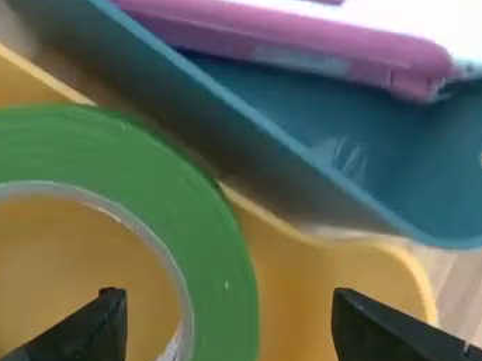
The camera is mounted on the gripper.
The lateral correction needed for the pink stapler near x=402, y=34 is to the right.
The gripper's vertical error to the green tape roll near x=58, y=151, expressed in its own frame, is 4 centimetres up.
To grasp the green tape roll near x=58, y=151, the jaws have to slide left.
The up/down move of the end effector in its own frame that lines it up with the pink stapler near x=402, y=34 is 7 centimetres up.
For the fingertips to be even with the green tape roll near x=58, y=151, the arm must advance 2 centimetres.
